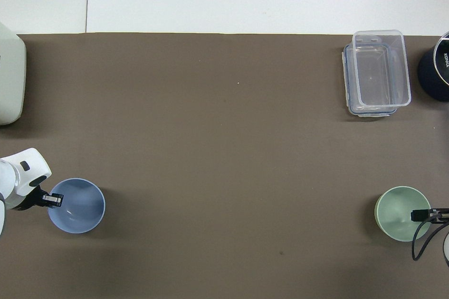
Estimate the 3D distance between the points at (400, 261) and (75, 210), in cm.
84.0
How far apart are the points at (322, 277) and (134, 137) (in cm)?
61.2
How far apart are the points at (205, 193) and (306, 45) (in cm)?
49.2
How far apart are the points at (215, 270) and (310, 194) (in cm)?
31.6
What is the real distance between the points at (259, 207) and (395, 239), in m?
0.35
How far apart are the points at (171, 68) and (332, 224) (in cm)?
59.9
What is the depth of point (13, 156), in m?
0.60
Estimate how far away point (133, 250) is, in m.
0.84
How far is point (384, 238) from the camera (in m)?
0.84
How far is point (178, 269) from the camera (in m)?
0.83
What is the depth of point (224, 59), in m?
0.89
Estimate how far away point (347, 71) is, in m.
0.87
